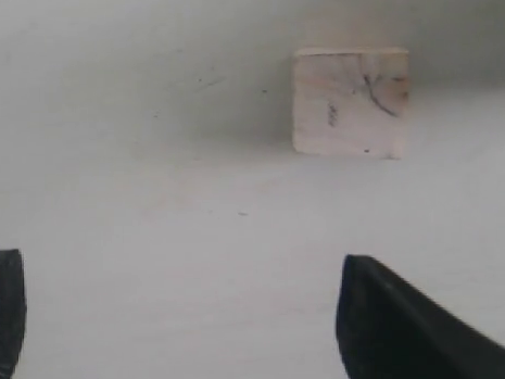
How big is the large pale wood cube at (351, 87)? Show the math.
Physical size ≈ 3.9 cm
Edges: (351, 49), (351, 154)
Size in the image = 154 - 49 = 105 px
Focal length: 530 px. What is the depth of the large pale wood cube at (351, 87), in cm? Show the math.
Distance = focal length * physical size / size in the image = 530 * 3.9 / 105 = 19.7 cm
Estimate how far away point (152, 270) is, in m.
0.284
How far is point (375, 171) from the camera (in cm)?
23.8
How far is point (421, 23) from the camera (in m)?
0.219
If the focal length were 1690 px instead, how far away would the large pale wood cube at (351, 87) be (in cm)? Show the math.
Distance = focal length * physical size / size in the image = 1690 * 3.9 / 105 = 62.8 cm
